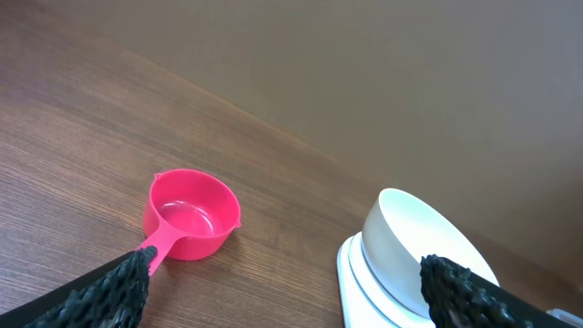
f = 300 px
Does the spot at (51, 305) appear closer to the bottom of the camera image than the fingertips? yes
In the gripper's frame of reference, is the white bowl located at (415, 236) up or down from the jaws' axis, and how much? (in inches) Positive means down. 8.1
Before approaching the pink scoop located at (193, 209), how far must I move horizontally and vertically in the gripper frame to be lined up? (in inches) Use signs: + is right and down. [-4.3, 4.5]
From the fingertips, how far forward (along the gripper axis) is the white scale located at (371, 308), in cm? 14.5
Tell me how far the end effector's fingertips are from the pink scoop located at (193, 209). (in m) 0.253
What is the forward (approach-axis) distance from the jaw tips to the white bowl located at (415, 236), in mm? 262
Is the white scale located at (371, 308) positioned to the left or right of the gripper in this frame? right
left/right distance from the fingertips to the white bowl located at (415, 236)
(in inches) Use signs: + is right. 6.9
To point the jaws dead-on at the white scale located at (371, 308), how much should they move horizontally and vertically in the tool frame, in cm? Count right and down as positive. [8.5, 20.6]
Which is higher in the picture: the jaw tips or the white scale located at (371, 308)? the jaw tips
